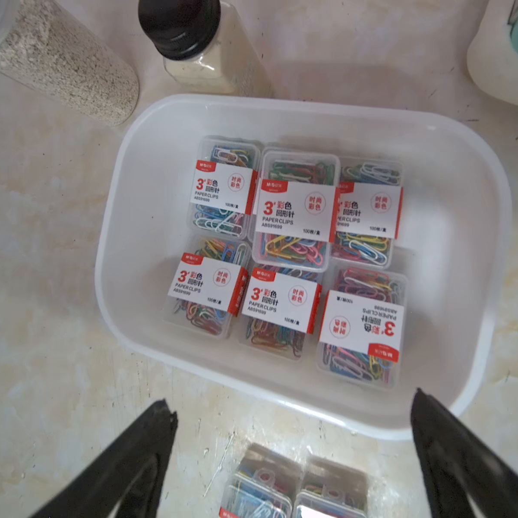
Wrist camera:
shift to point the jaws at the black-capped bottle at x=196, y=40 (inches; positive means right and up): [-2, 4]
tool tip to the black-capped bottle at x=196, y=40 along axis (inches): 5
